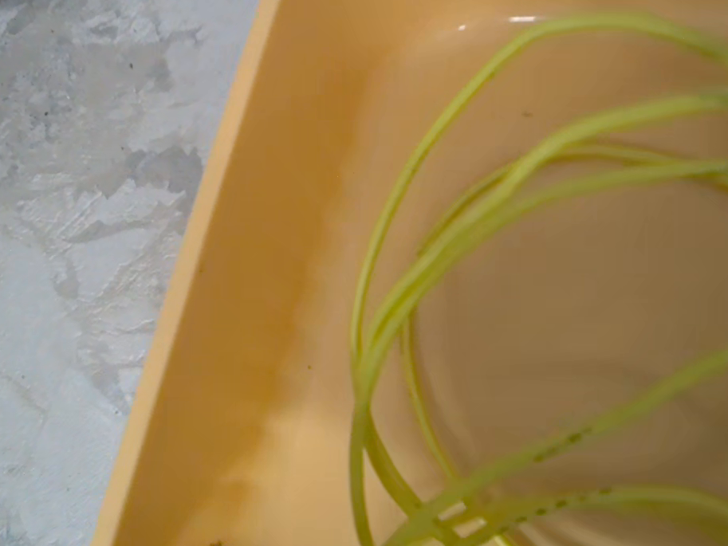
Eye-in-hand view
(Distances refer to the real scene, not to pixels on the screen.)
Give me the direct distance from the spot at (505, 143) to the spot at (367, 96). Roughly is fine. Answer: ~4 cm
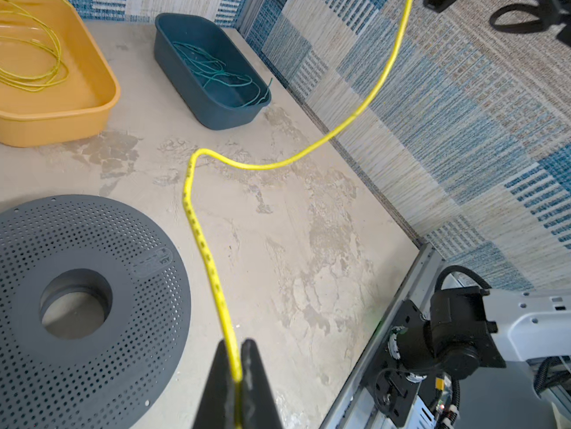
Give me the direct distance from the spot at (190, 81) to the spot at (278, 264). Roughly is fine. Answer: ~32 cm
